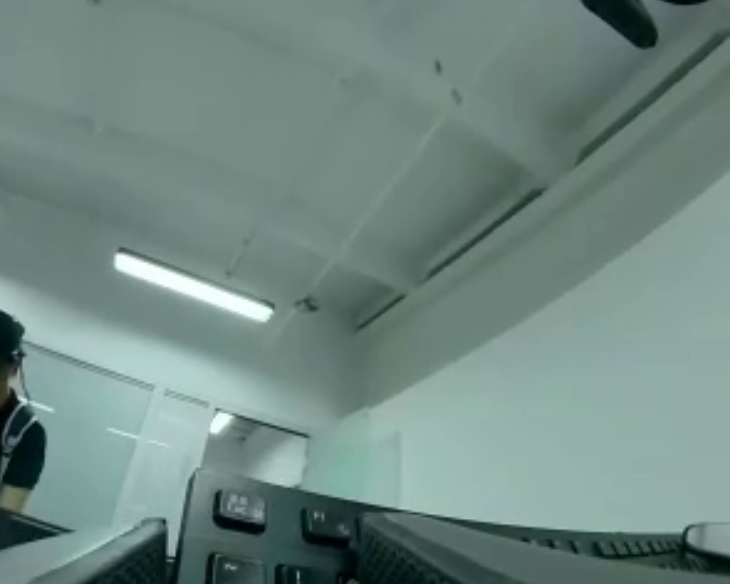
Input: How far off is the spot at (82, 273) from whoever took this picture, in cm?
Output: 257.6 centimeters.
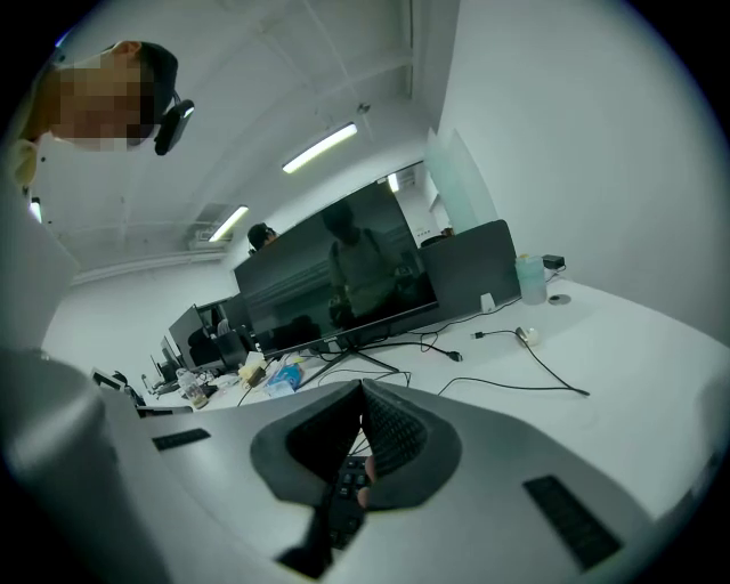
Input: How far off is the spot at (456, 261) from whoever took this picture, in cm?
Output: 44.3 centimeters.
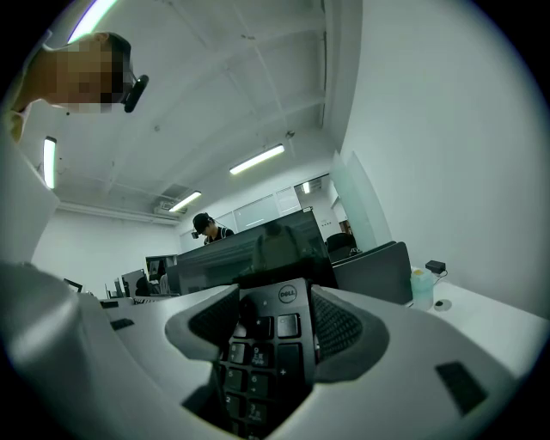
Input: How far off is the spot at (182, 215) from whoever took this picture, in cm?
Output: 382.6 centimeters.
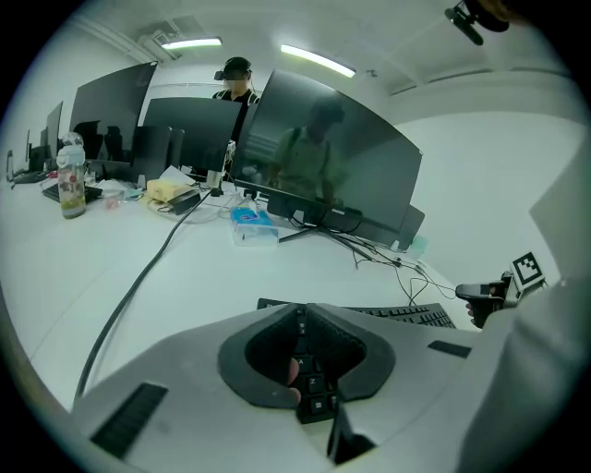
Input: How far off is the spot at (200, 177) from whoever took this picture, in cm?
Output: 74.9 centimeters.
